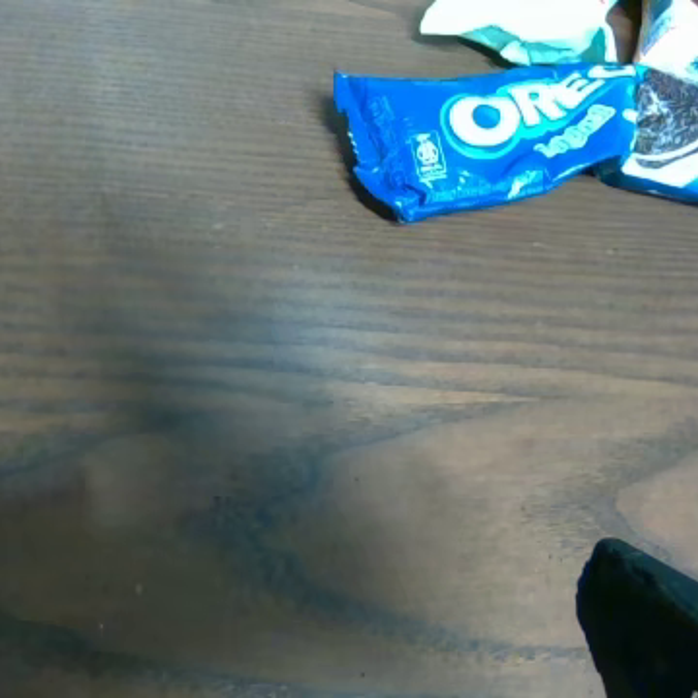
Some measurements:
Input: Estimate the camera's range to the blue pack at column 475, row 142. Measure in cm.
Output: 21.7 cm
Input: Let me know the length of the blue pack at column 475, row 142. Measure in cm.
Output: 10.4 cm
